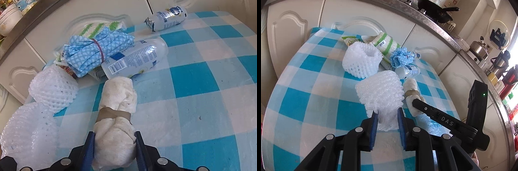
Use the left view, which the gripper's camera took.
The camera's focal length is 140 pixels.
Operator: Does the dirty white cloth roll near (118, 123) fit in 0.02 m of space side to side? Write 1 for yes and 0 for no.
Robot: 0
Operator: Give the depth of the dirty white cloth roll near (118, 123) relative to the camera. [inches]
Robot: 5 in
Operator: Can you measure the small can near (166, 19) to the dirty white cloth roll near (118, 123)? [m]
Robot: 0.24 m
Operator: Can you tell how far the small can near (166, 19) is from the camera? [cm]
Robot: 23 cm
